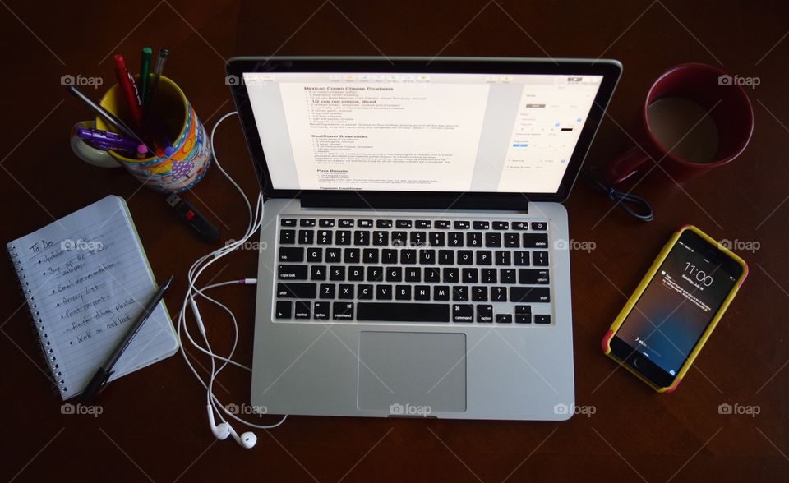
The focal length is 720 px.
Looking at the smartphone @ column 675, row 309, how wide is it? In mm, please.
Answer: About 79 millimetres.
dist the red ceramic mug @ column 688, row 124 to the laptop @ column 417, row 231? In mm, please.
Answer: Around 268 millimetres.
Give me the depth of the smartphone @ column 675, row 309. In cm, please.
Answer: Estimated at 65.9 centimetres.
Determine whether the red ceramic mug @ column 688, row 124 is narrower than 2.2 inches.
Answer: No
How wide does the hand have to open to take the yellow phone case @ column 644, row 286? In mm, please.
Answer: About 79 millimetres.
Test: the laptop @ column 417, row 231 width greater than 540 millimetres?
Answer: No
